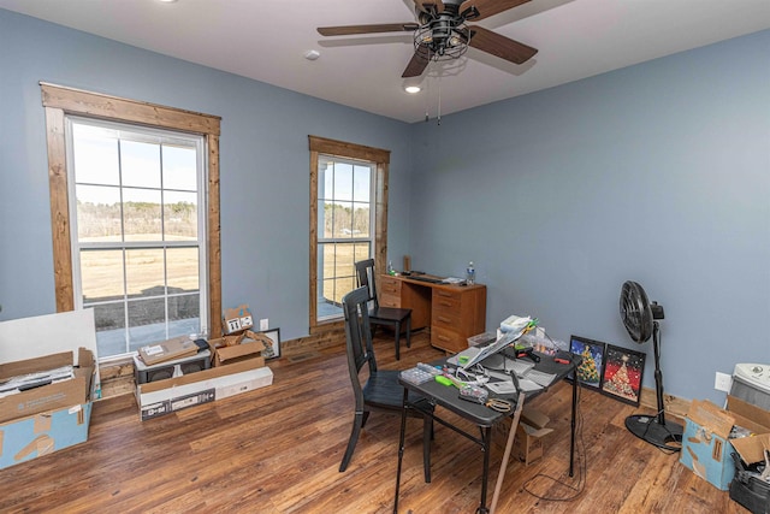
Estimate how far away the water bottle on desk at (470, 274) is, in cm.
421.5
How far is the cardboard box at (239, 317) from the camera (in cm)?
338.9
